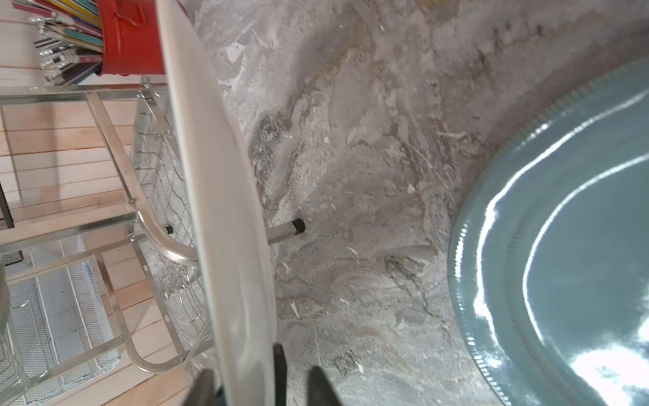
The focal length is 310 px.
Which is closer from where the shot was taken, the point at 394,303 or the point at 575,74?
the point at 575,74

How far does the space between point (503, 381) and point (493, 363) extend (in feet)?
0.036

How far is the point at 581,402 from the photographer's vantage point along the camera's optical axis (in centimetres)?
20.9

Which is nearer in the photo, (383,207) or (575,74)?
(575,74)

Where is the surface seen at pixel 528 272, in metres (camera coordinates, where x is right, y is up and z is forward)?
(0.114, -0.038, 0.210)

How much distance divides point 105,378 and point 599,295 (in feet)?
3.018

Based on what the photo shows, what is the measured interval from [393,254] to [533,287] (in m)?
0.093

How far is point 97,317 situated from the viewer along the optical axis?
63.8 cm

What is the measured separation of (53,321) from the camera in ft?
1.936

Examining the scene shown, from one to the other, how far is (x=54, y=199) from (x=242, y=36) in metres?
0.719

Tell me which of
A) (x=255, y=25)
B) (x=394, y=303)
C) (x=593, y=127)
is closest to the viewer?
(x=593, y=127)

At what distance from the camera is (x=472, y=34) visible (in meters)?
0.211

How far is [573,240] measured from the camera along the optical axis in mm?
196

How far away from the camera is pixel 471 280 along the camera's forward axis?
0.732ft

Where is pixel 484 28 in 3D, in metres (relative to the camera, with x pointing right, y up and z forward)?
(0.089, 0.095, 0.207)

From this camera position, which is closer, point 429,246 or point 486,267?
point 486,267

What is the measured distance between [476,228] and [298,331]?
0.252m

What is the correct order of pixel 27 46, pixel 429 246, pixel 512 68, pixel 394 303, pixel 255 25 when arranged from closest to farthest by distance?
pixel 512 68
pixel 429 246
pixel 394 303
pixel 255 25
pixel 27 46

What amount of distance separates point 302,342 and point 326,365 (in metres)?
0.038

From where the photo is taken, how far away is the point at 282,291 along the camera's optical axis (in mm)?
389

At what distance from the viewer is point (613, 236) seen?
187 millimetres

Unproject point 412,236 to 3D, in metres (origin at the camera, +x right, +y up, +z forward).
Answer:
(0.064, -0.025, 0.263)

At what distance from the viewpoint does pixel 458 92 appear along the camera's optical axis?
0.223 m
